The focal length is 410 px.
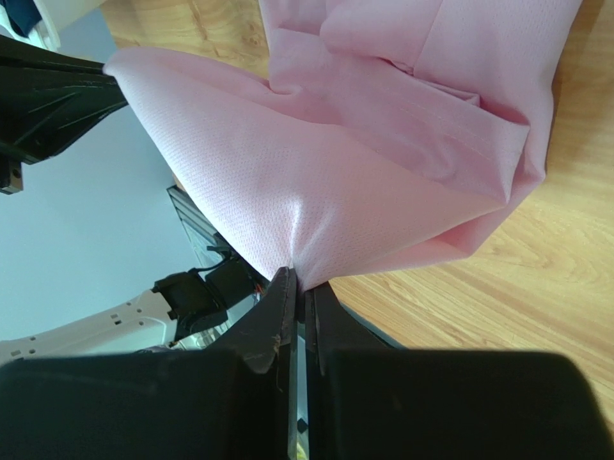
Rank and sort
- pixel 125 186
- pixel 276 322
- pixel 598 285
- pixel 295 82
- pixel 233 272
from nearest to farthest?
pixel 276 322, pixel 598 285, pixel 295 82, pixel 233 272, pixel 125 186

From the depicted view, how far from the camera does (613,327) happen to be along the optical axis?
0.205m

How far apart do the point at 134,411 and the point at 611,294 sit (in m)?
0.230

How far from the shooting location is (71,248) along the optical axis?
77.1 centimetres

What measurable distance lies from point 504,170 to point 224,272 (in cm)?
48.5

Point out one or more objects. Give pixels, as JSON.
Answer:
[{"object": "pink t-shirt", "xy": [352, 182]}]

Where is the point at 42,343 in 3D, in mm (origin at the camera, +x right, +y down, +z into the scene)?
(-293, 126, 452)

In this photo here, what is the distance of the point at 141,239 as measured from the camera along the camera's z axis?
847mm

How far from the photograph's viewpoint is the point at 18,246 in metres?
0.716

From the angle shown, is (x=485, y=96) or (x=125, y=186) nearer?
(x=485, y=96)

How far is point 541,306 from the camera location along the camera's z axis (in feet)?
0.768

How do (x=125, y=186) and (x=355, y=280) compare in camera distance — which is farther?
(x=125, y=186)

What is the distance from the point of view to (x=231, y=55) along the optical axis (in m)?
0.366

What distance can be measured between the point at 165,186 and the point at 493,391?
0.871 m

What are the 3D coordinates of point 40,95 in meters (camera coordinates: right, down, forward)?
(-0.141, -0.071, 0.215)

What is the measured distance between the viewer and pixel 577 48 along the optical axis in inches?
6.16

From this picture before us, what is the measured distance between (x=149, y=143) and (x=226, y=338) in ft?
2.578

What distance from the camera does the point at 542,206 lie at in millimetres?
202
